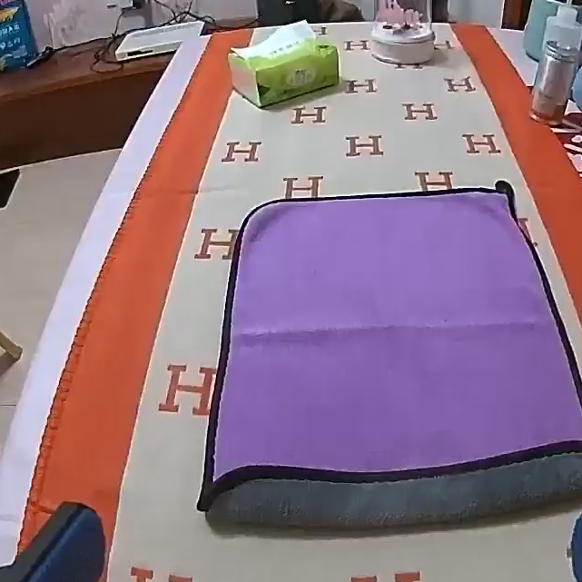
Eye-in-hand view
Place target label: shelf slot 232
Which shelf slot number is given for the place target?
Slot 232

Which is the closer of the two, the tissue box located at (287,73) or the purple towel located at (391,335)?
purple towel

The purple towel located at (391,335) — how wide is it in reality, in centimeters? Roughly is fine.
30

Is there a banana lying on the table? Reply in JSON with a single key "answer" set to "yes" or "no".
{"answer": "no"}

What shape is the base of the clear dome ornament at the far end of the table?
The base is round.

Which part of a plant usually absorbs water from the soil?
The roots

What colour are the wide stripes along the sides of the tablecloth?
The wide stripes are orange.

